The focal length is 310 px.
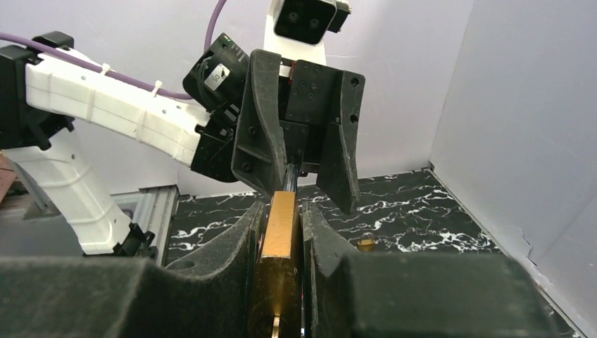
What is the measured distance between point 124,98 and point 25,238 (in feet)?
1.972

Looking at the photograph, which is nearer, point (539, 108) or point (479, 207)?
point (539, 108)

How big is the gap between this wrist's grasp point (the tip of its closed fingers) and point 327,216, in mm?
595

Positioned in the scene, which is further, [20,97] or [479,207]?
[479,207]

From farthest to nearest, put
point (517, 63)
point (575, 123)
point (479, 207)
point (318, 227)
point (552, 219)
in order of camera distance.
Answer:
point (479, 207), point (517, 63), point (552, 219), point (575, 123), point (318, 227)

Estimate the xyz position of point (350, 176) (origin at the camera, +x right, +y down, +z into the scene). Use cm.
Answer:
(3.6, 0.3, 21.5)

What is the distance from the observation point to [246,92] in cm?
23.1

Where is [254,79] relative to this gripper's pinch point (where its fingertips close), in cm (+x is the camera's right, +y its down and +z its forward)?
(-2.4, -8.4, 7.1)

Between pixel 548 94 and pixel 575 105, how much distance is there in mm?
53

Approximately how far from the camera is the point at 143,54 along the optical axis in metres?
0.617

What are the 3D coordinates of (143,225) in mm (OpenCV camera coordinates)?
(-363, 126, 712)

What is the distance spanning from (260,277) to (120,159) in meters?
0.787

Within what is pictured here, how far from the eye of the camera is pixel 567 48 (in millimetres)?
513

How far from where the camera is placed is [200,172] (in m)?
0.358

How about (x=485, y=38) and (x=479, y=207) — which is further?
(x=479, y=207)

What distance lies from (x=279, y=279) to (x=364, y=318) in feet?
0.202

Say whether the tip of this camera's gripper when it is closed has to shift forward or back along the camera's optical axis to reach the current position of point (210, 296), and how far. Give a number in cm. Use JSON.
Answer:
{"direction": "back", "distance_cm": 9.0}

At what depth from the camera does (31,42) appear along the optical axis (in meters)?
0.313

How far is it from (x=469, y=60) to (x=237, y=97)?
65.3 cm

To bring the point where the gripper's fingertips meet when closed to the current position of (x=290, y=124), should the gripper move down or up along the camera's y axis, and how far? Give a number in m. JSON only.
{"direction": "up", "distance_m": 0.057}

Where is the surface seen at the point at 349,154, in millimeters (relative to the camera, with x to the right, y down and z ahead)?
(37, -13, 227)

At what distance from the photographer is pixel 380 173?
0.877 metres

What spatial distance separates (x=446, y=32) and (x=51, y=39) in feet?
2.446

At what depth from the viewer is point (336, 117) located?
244 millimetres

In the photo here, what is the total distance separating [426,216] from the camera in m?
0.733

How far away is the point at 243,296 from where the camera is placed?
95mm

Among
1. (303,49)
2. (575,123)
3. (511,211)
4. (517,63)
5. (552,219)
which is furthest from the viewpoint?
(511,211)
